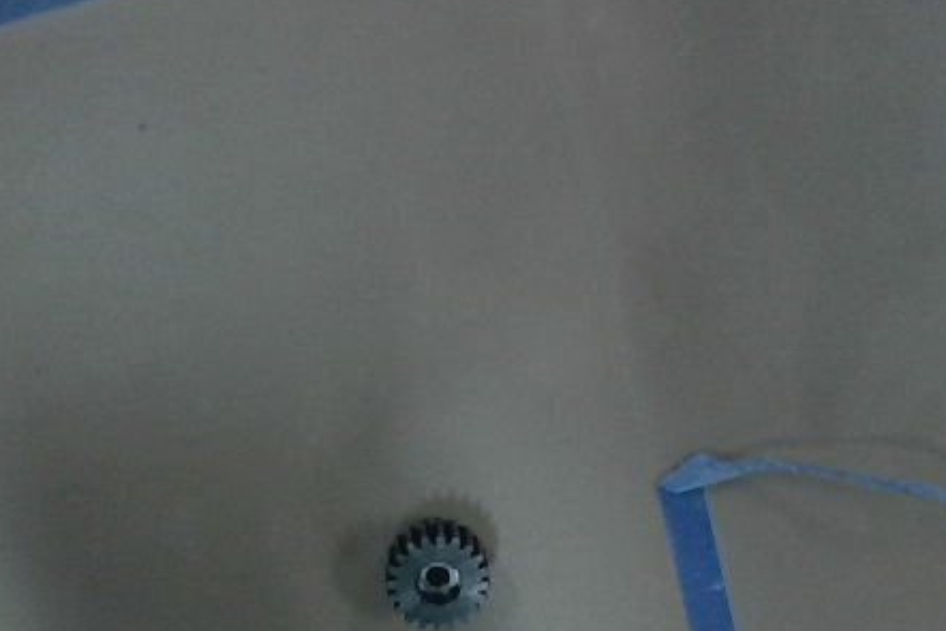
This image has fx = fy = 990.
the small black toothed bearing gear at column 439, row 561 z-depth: 8.2 inches
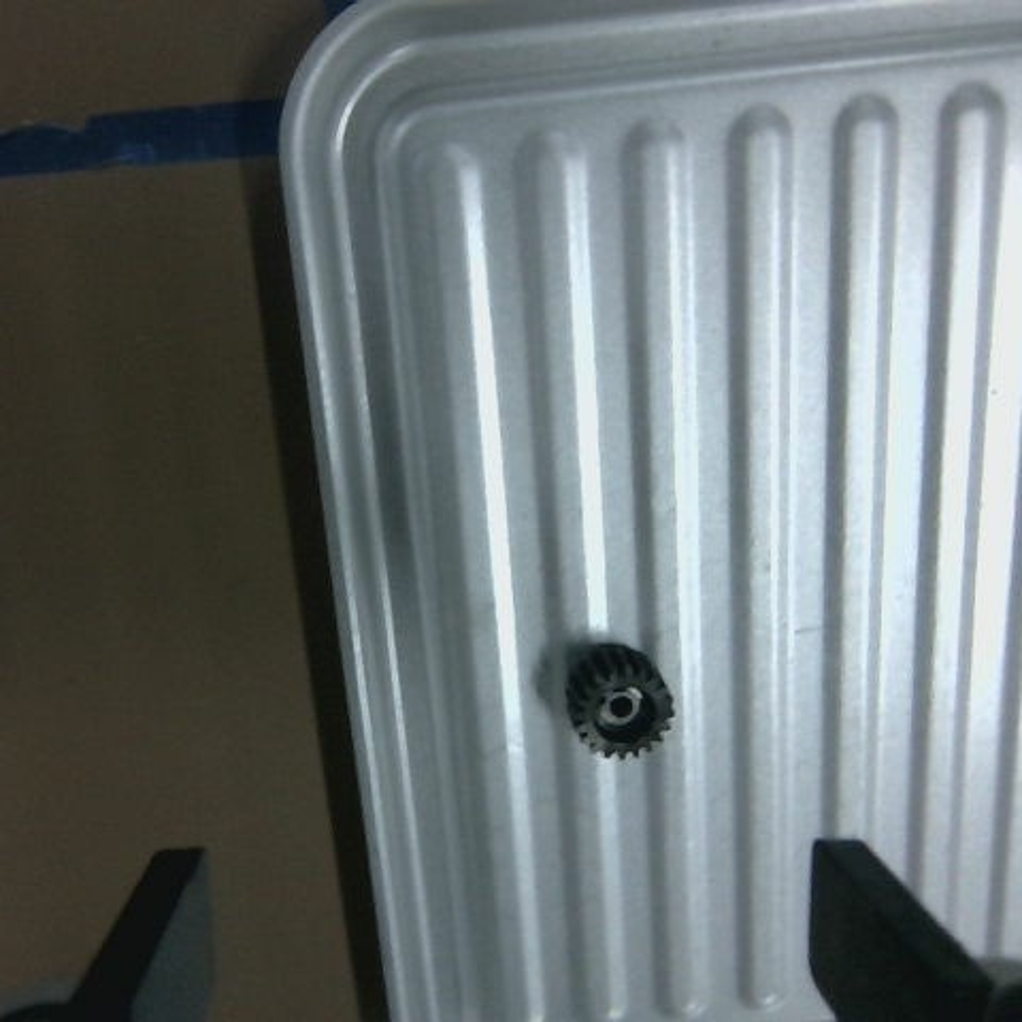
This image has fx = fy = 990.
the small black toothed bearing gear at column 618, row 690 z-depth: 8.2 inches
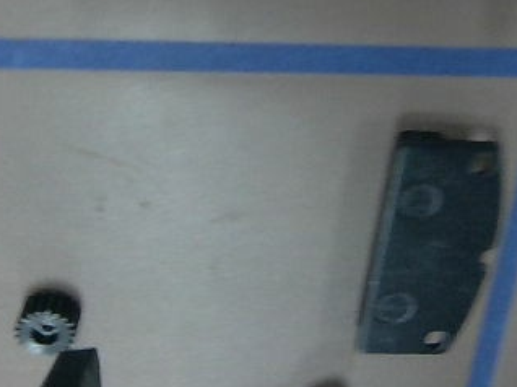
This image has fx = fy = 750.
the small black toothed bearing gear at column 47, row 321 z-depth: 10.3 inches
